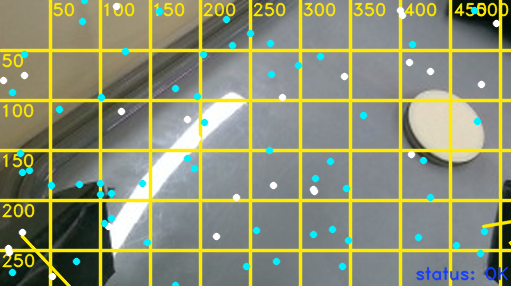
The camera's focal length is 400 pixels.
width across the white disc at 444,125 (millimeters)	36
